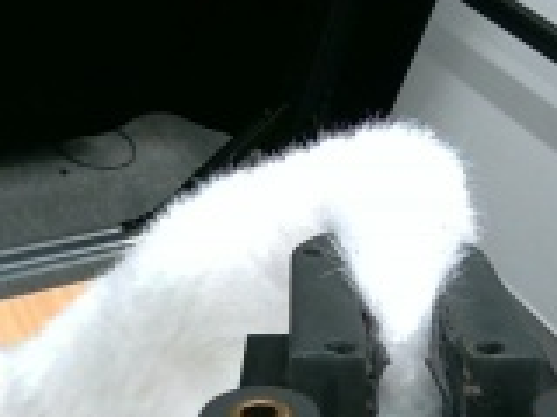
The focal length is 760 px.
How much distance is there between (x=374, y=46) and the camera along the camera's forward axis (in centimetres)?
153.7

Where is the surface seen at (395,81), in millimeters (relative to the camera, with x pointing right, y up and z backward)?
(241, 258, -1551)

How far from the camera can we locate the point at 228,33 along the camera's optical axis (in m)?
1.804

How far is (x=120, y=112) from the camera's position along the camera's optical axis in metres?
1.831

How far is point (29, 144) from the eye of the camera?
1767 mm

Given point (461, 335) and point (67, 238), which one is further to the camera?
point (67, 238)

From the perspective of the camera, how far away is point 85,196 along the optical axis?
172.1 centimetres

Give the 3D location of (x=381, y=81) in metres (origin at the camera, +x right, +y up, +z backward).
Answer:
(0.215, 0.261, -1.570)

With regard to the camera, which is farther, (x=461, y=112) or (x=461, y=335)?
(x=461, y=112)

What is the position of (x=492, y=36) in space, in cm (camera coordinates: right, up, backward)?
(43.9, 35.1, -154.1)

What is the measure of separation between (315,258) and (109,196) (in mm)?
1673

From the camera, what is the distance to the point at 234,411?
70 mm

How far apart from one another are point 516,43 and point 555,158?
0.242 metres

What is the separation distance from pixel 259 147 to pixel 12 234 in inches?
21.17

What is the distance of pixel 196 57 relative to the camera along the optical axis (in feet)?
5.953

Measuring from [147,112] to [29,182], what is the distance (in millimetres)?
333

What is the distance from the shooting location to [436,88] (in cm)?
167.9

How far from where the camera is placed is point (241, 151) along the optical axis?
160.8 cm

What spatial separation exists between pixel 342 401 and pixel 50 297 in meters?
0.572

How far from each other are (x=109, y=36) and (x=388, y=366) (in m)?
1.665
